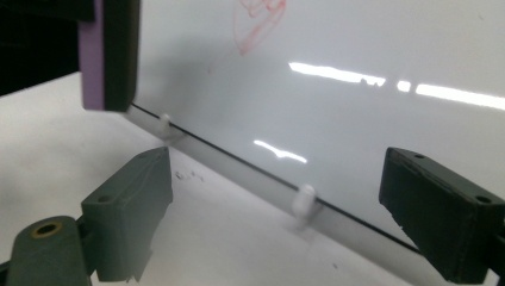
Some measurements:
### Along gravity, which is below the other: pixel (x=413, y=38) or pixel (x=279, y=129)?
Pixel (x=279, y=129)

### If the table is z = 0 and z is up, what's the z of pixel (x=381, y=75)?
9.7 cm

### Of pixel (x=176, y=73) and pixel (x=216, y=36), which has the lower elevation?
Pixel (x=176, y=73)

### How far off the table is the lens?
17.6 cm

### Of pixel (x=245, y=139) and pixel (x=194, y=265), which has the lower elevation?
Pixel (x=194, y=265)

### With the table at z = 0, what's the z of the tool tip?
9.9 cm

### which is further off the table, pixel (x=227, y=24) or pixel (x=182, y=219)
Pixel (x=227, y=24)

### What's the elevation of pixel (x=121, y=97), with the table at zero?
9.9 cm

